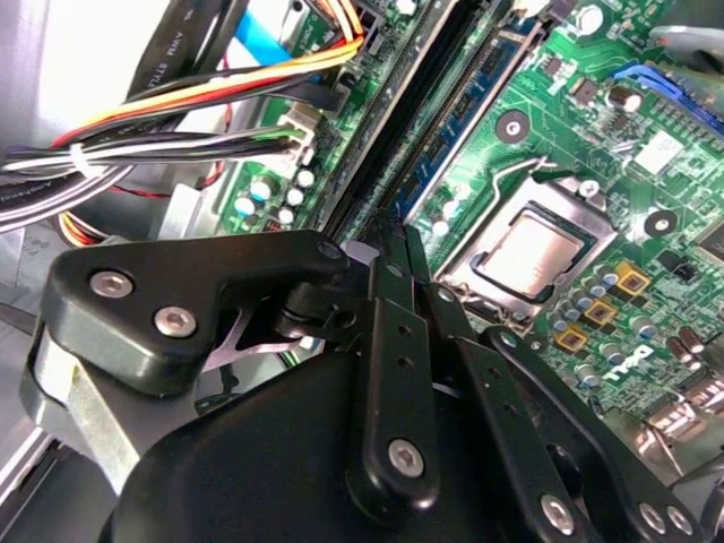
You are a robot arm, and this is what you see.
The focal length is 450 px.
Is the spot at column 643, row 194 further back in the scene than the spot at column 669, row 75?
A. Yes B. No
A. Yes
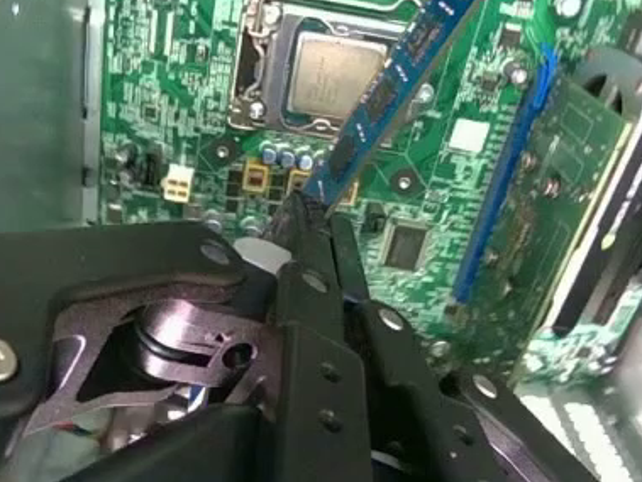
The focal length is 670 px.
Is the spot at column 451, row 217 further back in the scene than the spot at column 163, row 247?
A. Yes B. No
A. Yes
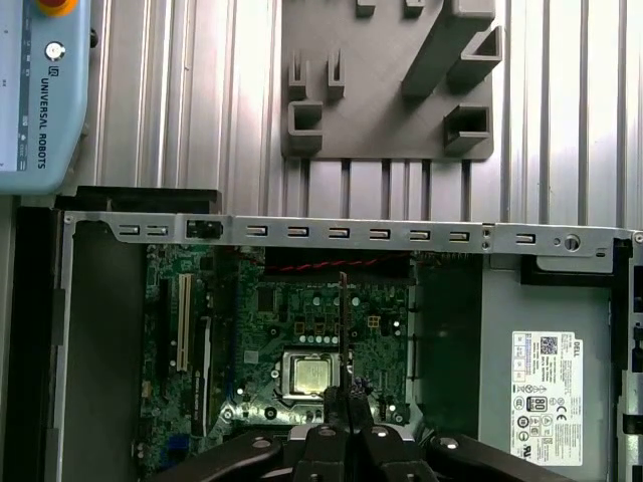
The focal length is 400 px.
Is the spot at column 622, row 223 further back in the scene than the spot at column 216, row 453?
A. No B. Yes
B. Yes
